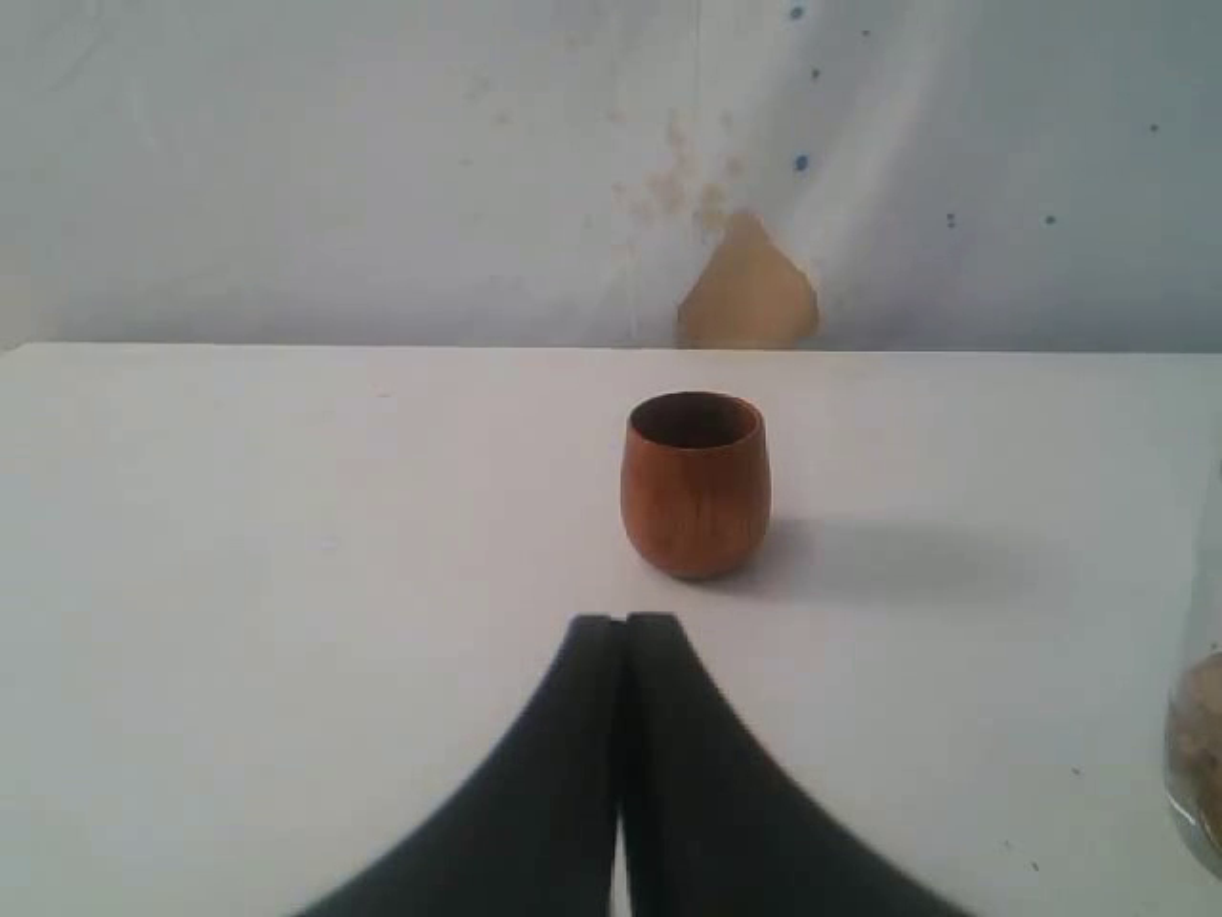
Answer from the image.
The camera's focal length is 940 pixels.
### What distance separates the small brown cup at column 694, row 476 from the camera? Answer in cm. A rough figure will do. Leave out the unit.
43

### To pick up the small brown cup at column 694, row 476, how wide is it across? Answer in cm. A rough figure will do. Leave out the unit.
7

